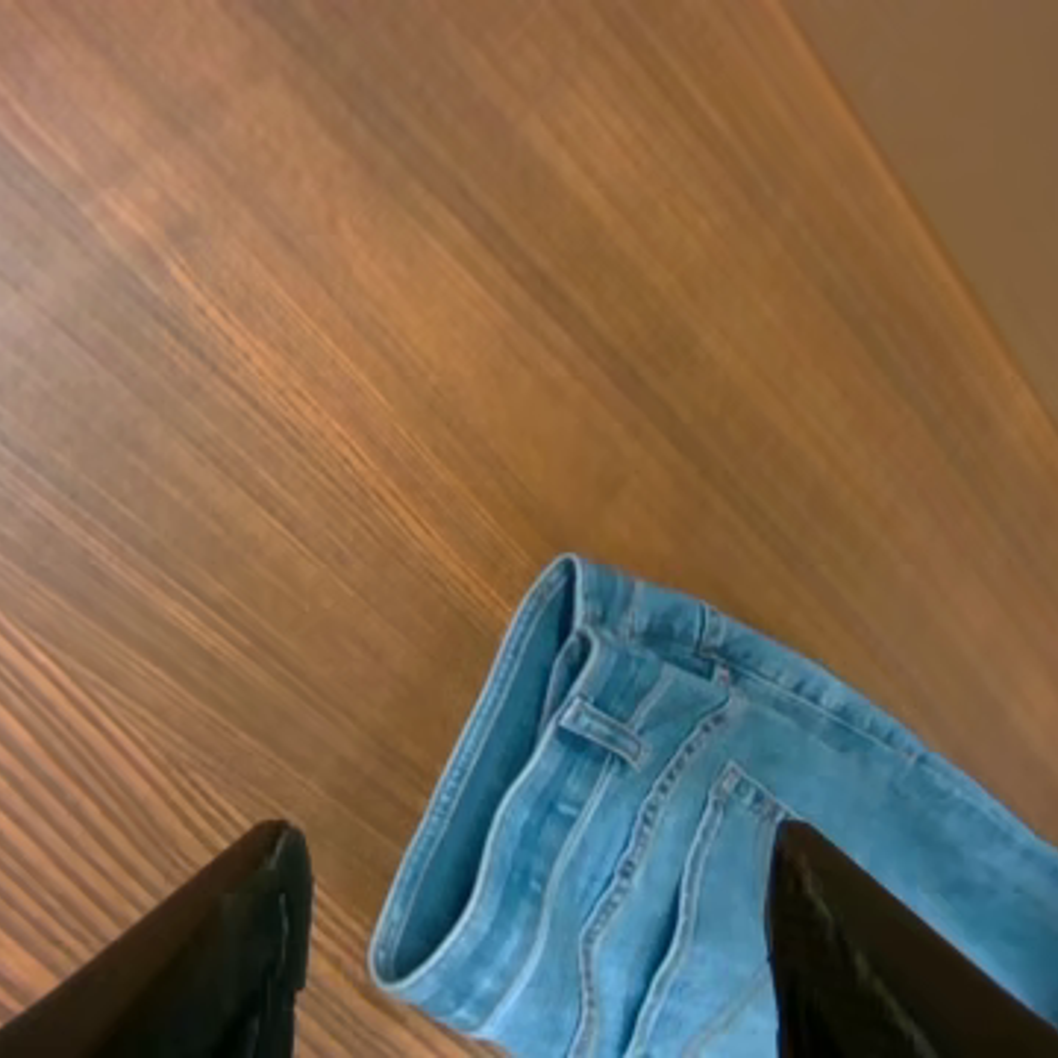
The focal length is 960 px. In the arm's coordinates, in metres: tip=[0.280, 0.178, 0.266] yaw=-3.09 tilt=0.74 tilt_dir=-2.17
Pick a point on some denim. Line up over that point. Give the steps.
Denim: pixel (662, 733)
Spot straight below the gripper: (157, 694)
Offset right in the image: about 0.209 m
Offset up in the image: about -0.021 m
Image right, in the arm's axes = (cos(yaw), sin(yaw)) = (cos(-3.09), sin(-3.09)) = (-0.999, -0.052)
Image up, in the arm's axes = (-sin(yaw), cos(yaw)) = (0.052, -0.999)
Move = offset right * image right + offset up * image up = 0.209 * (-0.999, -0.052) + (-0.021) * (0.052, -0.999) = (-0.210, 0.010) m
Goal = tip + move = (0.280, 0.178) + (-0.210, 0.010) = (0.070, 0.188) m
Distance to move = sqrt((-0.210)^2 + 0.010^2) = 0.210 m
Already lined up (within 0.02 m)? 0.210 >= 0.02, so no
